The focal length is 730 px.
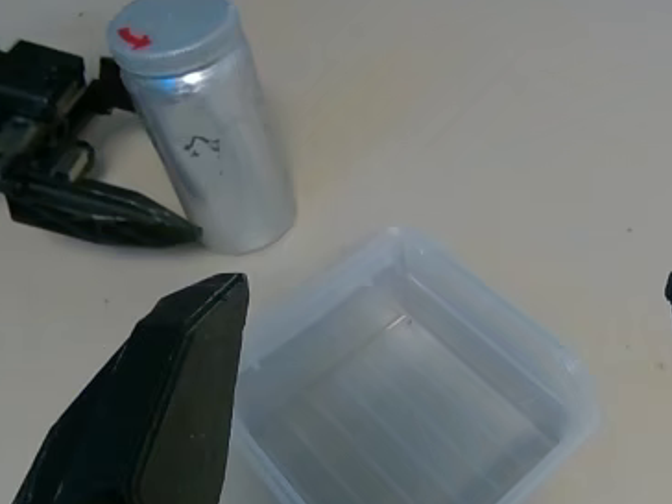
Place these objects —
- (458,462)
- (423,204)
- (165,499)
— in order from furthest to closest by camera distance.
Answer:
(423,204)
(458,462)
(165,499)

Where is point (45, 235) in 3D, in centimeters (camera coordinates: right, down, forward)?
(-15.2, -0.9, 39.6)

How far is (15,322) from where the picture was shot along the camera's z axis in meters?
0.357

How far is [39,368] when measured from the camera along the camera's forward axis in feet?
1.099

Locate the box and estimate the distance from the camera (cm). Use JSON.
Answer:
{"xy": [408, 407], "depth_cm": 29.4}

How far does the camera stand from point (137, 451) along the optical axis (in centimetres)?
8.2

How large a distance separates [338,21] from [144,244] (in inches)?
9.25

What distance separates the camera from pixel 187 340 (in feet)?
0.326

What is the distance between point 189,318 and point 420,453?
196 millimetres

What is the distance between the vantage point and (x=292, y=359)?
0.298m

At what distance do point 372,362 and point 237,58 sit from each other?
0.137 meters

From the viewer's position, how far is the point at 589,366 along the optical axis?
29.3 centimetres

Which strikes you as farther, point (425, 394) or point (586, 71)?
point (586, 71)

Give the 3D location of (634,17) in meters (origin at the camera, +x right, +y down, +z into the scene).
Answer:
(0.193, -0.153, 0.461)

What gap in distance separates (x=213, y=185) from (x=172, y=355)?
242 millimetres

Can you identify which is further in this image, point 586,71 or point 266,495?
point 586,71

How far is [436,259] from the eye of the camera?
0.305 meters

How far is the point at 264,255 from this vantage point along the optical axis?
36.5 centimetres
